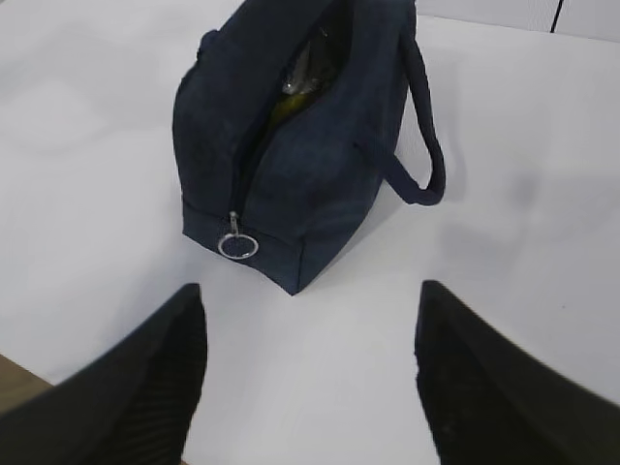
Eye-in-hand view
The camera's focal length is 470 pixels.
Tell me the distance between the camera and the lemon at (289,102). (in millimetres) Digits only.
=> 318
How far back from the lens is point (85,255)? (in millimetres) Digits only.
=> 487
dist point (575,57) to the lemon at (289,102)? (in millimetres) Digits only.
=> 393
